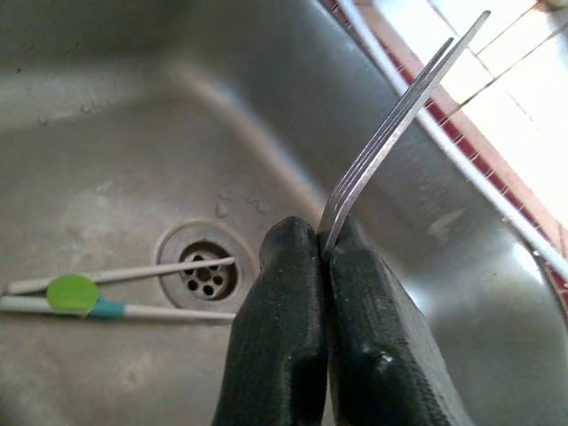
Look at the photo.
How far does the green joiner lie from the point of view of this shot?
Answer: The depth is 22.6 cm.
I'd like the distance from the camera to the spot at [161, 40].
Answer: 31.5 cm.
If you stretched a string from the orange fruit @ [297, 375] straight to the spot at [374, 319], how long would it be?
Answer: I can't find the orange fruit in this picture.
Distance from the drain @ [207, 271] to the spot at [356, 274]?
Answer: Just about 23.7 cm.
